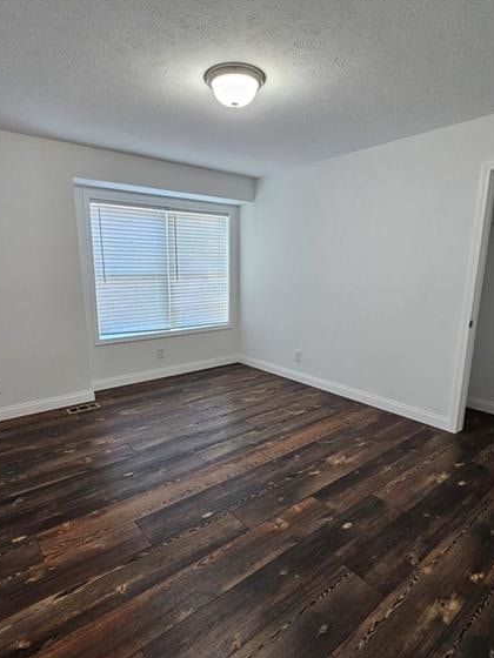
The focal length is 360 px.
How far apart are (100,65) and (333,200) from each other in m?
2.50

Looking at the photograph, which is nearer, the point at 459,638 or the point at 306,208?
the point at 459,638

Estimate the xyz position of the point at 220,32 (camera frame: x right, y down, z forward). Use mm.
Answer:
(-125, -1391, 1773)

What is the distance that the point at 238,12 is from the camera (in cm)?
163

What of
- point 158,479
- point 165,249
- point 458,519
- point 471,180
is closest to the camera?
point 458,519

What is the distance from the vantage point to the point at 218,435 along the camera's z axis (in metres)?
3.05

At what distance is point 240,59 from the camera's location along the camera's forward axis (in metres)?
2.01

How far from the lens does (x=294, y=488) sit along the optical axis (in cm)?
230

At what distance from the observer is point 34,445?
2.83 meters

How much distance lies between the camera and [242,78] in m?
2.07

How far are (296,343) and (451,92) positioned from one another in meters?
2.77

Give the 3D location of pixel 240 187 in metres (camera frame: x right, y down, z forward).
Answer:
(-0.08, -1.78, 4.67)

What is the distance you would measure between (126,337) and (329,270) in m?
2.49

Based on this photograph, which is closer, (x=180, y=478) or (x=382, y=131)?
(x=180, y=478)

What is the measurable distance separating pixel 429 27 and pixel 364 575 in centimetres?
257

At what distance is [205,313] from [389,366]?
256cm

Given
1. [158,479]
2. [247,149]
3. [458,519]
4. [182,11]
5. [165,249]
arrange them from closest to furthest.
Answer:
[182,11] < [458,519] < [158,479] < [247,149] < [165,249]

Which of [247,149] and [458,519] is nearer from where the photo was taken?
[458,519]

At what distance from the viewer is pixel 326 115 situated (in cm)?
274

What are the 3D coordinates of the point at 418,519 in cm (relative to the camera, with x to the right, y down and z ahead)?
(98, 111, 200)

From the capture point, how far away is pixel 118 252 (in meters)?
4.17

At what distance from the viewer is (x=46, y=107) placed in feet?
8.59

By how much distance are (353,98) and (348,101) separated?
0.18 ft
